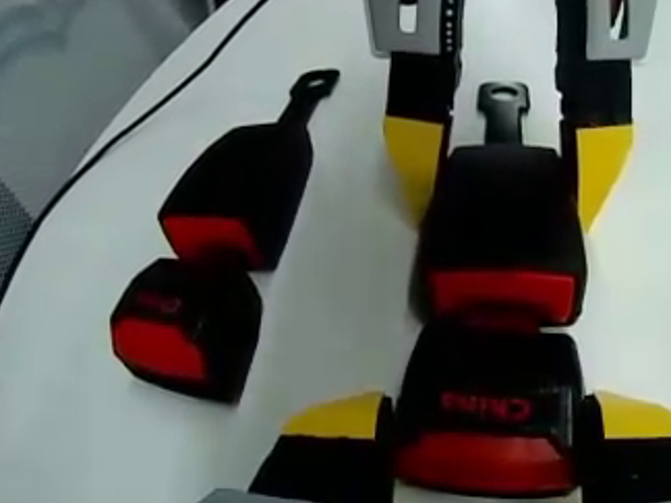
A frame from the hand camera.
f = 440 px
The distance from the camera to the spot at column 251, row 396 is 14.4 cm.
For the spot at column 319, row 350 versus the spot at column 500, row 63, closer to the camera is the spot at column 319, row 350.
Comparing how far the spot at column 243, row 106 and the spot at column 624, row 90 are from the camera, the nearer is the spot at column 624, row 90.
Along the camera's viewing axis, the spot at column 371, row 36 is 13.1 cm out.
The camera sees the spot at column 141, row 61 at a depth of 40.3 cm.
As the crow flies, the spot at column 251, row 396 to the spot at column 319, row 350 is 2.9 cm.
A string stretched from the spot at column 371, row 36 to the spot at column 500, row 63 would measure 14.4 cm.
